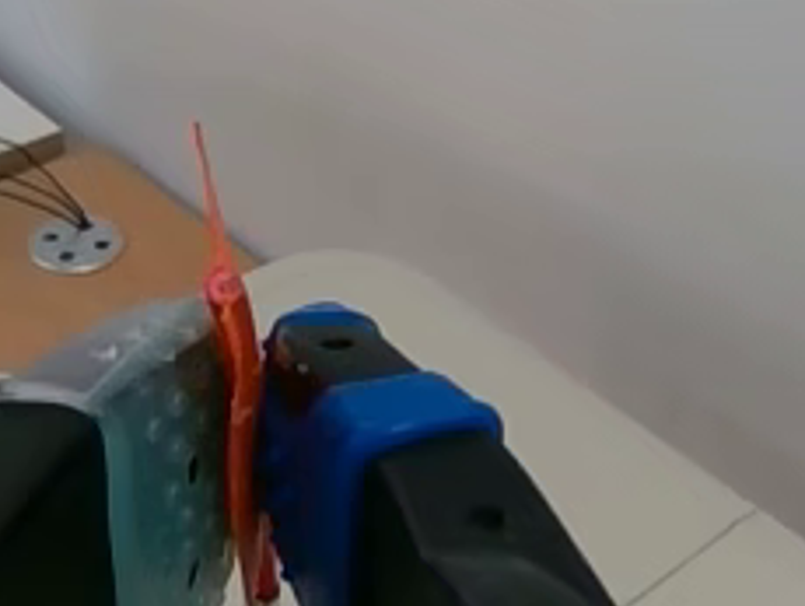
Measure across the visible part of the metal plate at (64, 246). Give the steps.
Actual span: about 7.1 cm
Edges: (33, 246), (124, 246)
Span in the image = 124 - 33 = 91 px
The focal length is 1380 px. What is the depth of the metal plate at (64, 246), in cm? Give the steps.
Distance = focal length * actual span / span in the image = 1380 * 7.1 / 91 = 107.7 cm
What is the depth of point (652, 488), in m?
0.595
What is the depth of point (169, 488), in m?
0.113
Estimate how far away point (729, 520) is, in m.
0.581
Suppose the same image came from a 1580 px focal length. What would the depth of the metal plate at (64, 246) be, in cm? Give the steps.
Distance = focal length * actual span / span in the image = 1580 * 7.1 / 91 = 123.3 cm
